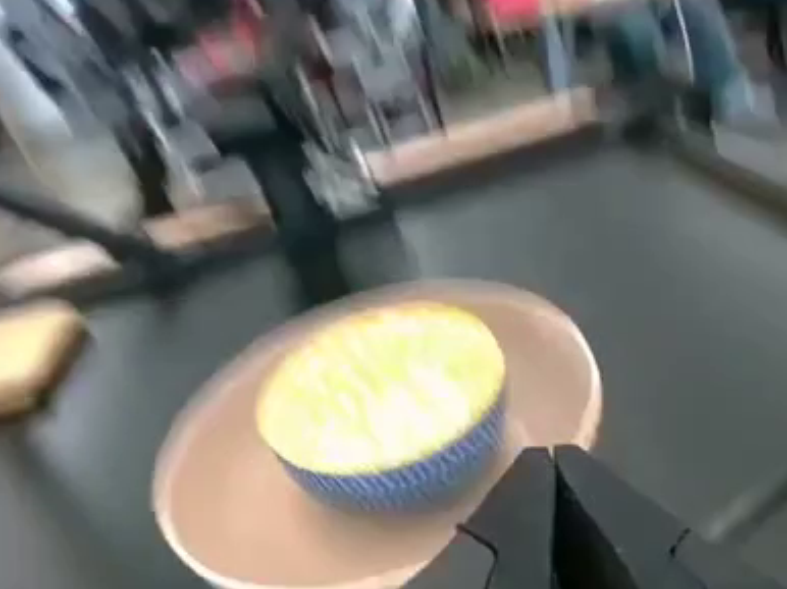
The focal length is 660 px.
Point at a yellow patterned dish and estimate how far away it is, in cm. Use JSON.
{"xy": [384, 396], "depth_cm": 30.7}
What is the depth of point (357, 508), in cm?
29.0
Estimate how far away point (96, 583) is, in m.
0.336
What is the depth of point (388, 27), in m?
1.954
